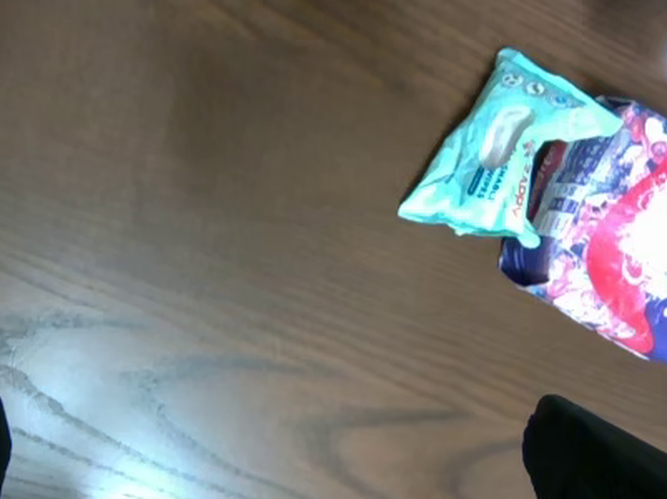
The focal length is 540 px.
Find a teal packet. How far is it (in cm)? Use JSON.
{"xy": [534, 110], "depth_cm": 31.7}
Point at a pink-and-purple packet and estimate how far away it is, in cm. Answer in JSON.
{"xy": [646, 205], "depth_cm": 30.9}
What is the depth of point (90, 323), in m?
0.31
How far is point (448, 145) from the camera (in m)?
0.34
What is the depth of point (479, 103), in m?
0.33
